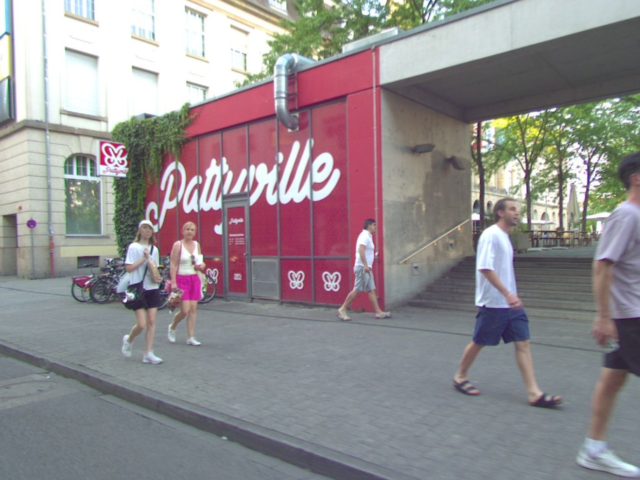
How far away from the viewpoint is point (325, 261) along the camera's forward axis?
10136 mm

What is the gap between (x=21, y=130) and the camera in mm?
23428

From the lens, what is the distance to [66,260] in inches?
962

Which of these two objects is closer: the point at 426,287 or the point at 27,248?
the point at 426,287

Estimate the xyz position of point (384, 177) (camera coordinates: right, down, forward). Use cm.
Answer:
(122, -114, 910)

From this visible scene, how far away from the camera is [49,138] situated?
2402 cm

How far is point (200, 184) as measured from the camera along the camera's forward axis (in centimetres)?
1298

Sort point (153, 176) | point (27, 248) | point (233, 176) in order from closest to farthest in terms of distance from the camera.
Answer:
point (233, 176) < point (153, 176) < point (27, 248)

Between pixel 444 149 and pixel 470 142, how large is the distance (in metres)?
1.43

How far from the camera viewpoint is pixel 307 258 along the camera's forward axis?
10444 millimetres

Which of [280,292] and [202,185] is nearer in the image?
[280,292]

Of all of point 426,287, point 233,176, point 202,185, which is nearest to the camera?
point 426,287

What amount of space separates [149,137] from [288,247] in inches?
247

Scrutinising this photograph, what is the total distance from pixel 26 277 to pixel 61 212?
336 cm

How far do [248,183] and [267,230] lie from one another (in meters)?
1.26

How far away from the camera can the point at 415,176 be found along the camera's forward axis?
9.94m

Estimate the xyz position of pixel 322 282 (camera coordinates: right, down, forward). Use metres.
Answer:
(0.08, 0.87, 10.19)

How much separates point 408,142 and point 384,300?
126 inches

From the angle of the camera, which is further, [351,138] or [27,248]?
[27,248]

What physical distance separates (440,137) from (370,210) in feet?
9.42

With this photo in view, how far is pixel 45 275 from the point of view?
2369cm

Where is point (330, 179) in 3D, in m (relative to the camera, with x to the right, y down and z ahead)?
(0.23, -1.21, 10.02)

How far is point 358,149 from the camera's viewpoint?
9375 millimetres
